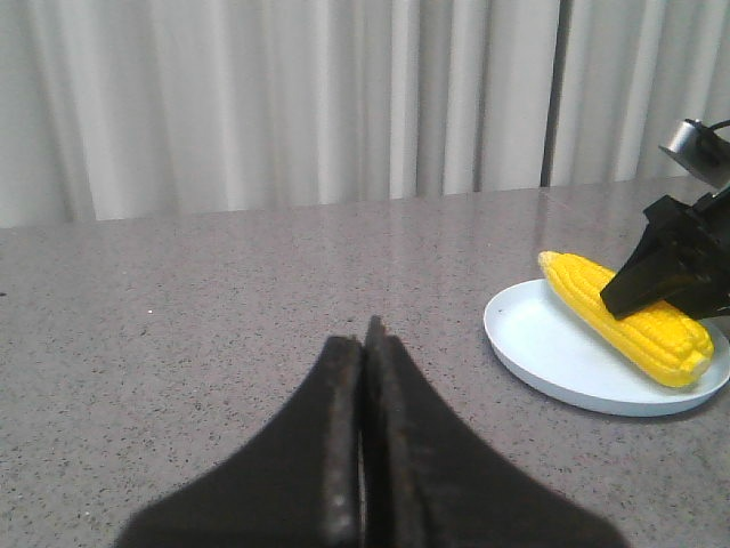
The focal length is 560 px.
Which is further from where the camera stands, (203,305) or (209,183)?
(209,183)

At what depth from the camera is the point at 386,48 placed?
2.551 feet

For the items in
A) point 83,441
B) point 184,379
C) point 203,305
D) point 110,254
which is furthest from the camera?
point 110,254

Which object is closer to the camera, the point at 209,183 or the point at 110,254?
the point at 110,254

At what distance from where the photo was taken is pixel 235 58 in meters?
0.732

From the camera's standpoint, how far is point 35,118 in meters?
0.723

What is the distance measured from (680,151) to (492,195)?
0.417 meters

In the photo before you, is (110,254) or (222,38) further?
(222,38)

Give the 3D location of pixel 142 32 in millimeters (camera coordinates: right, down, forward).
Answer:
(-282, -272, 711)

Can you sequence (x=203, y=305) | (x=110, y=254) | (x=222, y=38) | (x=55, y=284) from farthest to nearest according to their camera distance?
(x=222, y=38) > (x=110, y=254) > (x=55, y=284) > (x=203, y=305)

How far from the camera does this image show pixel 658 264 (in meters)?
0.400

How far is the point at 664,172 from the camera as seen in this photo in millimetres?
936

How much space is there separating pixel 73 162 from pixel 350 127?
1.239 feet

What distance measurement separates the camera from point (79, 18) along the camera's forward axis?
0.670 meters

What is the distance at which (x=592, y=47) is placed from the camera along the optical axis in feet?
2.704

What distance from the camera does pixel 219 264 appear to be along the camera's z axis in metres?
0.631

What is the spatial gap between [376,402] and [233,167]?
0.723m

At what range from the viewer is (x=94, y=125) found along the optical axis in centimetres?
72.2

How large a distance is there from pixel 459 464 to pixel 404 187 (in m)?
0.782

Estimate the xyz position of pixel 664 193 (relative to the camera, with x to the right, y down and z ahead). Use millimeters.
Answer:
(444, -82, 839)

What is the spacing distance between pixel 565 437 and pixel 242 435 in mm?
213

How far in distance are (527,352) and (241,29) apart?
541mm

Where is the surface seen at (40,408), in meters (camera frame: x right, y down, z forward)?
(-0.234, 0.114, 0.405)
